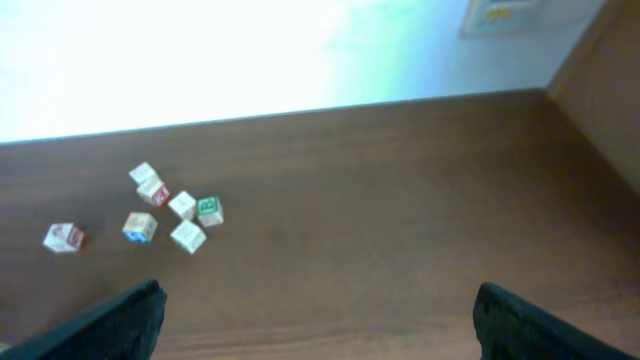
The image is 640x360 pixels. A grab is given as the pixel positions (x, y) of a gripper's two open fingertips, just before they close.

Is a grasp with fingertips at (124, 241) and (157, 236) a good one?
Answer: Yes

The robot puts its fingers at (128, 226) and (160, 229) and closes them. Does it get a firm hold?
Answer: Yes

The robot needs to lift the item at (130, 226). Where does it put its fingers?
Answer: [[120, 232], [167, 227]]

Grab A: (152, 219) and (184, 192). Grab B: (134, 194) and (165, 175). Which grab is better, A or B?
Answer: B

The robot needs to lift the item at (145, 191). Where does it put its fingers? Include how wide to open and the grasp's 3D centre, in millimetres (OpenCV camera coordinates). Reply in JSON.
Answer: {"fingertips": [[134, 200], [167, 179]], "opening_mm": 59, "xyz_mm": [-268, 17, 522]}

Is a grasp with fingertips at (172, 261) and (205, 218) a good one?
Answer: No

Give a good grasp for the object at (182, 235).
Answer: [[170, 231], [211, 250]]

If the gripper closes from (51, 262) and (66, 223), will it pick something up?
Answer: Yes

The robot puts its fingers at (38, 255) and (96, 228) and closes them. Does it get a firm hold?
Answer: Yes

